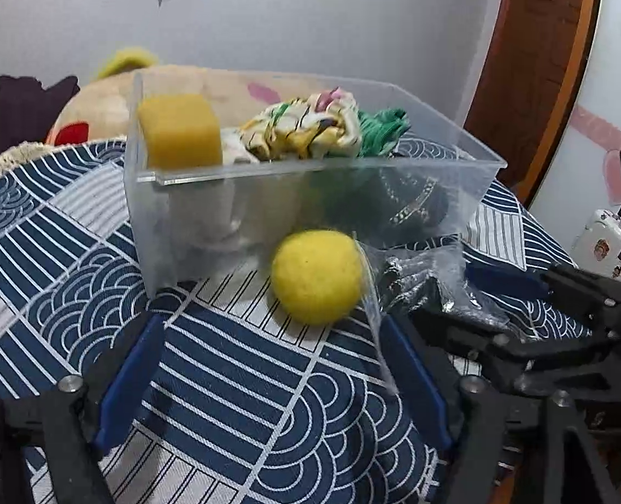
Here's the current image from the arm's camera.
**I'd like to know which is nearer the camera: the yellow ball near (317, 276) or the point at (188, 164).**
The point at (188, 164)

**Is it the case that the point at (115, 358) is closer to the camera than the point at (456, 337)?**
Yes

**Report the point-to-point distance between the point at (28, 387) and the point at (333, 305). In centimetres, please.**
15.8cm

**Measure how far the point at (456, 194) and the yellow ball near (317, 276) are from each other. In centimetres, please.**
13.0cm

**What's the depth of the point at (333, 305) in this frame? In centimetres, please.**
15.9cm

